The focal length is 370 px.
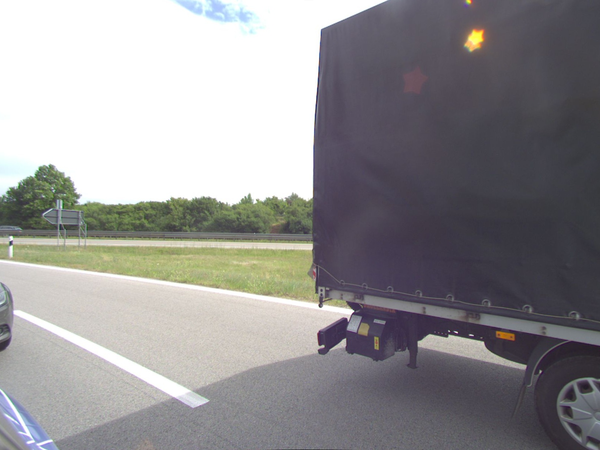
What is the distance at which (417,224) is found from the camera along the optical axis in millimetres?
2665

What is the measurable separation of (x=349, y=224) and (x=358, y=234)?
0.13 meters

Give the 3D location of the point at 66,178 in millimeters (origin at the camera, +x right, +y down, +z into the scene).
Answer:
(-43025, -8409, 70554)

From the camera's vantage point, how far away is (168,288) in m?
9.44

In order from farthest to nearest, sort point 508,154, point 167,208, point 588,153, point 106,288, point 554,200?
1. point 167,208
2. point 106,288
3. point 508,154
4. point 554,200
5. point 588,153

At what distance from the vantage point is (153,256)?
83.1ft

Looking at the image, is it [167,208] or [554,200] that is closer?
[554,200]

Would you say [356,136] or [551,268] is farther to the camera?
[356,136]

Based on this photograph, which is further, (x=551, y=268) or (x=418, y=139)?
(x=418, y=139)

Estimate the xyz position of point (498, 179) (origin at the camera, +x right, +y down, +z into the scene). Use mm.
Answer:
(1268, -283, 2351)

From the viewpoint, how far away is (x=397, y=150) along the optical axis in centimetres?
285

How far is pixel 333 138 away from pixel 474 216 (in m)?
1.36

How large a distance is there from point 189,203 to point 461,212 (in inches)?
2585

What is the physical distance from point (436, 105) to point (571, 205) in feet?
3.54

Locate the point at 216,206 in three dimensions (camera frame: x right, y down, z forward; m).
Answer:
(-14.81, -3.26, 67.36)

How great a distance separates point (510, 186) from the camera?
7.57 ft

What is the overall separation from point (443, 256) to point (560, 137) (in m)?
0.99

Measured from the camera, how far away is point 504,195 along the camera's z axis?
2325 mm

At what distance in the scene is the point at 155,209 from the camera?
6668 cm

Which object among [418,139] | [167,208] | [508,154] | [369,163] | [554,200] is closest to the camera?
[554,200]

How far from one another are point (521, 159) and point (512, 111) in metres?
0.30

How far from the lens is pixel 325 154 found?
332 cm

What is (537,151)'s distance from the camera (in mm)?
2236
